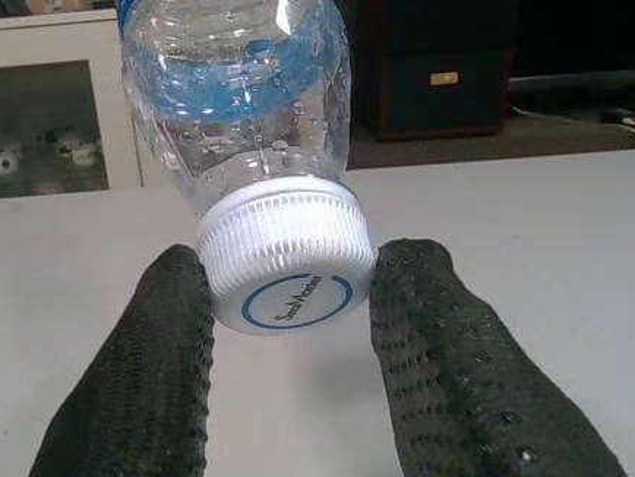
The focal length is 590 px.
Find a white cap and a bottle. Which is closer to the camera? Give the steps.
White cap: at (286, 248), depth ≈ 9.1 cm
Bottle: at (236, 76), depth ≈ 11.7 cm
Depths: 9.1 < 11.7
Answer: white cap
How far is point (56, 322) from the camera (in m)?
0.350
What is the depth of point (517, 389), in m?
0.063
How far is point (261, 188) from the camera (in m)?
0.100
